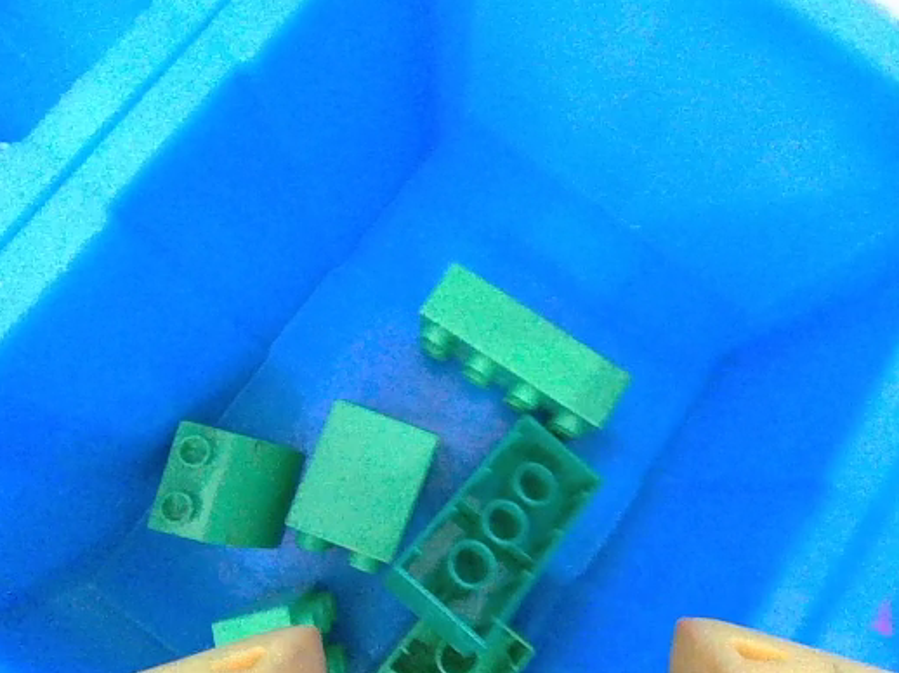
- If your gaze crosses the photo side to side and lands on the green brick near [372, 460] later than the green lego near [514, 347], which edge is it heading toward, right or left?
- left
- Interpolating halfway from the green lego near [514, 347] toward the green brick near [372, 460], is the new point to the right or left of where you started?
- left
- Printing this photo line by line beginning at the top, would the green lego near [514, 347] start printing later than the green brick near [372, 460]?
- no
